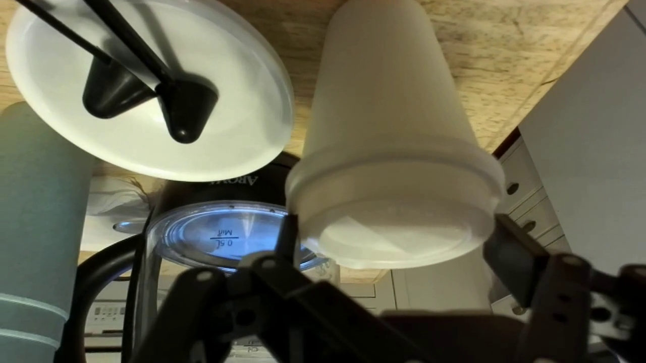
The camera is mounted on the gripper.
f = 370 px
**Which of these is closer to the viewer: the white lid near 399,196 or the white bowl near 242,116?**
white lid

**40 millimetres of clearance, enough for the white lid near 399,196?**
No.

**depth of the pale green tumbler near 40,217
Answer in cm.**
21

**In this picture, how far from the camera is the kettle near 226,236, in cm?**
30

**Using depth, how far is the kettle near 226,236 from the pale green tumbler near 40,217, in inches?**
5

